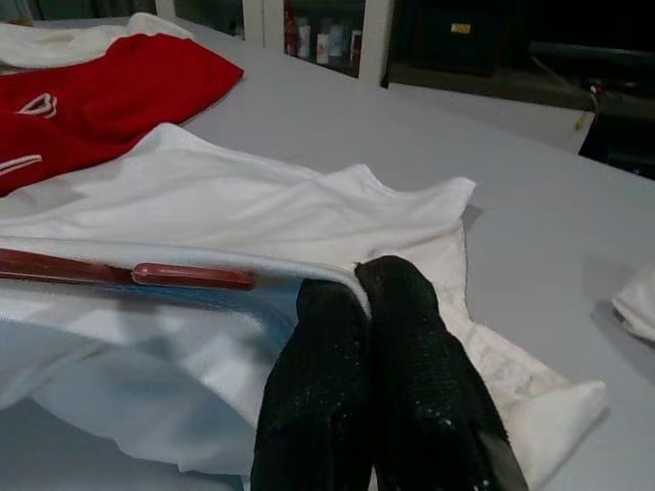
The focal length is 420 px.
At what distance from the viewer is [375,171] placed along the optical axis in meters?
0.45

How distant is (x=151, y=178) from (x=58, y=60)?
467mm

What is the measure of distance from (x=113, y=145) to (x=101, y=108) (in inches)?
3.89

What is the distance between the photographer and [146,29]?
774 millimetres

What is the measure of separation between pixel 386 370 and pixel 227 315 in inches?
2.43

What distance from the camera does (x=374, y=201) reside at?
36.7 cm

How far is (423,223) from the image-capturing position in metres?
0.33

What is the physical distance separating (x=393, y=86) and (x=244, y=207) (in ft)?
3.07

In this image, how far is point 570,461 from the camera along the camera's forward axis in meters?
0.20

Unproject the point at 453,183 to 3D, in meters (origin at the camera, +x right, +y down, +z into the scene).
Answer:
(0.111, -0.047, 0.358)

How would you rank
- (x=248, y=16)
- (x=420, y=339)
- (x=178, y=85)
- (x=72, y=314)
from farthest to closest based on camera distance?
1. (x=248, y=16)
2. (x=178, y=85)
3. (x=72, y=314)
4. (x=420, y=339)

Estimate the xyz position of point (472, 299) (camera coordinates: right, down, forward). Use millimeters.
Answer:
(103, 43, 291)

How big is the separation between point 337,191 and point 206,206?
11.6 cm

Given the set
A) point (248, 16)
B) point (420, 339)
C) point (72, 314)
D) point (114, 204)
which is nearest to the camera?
point (420, 339)

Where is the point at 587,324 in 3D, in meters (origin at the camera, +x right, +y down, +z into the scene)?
(0.181, 0.060, 0.284)

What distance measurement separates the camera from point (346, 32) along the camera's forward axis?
3.978 ft

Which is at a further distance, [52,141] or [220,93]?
[220,93]

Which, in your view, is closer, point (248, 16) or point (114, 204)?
point (114, 204)

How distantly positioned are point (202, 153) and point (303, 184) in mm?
134

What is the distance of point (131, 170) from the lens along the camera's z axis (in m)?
0.40

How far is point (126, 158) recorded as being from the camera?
41.5cm

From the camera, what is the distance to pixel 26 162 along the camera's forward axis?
0.33 metres

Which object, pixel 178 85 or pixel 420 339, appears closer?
pixel 420 339
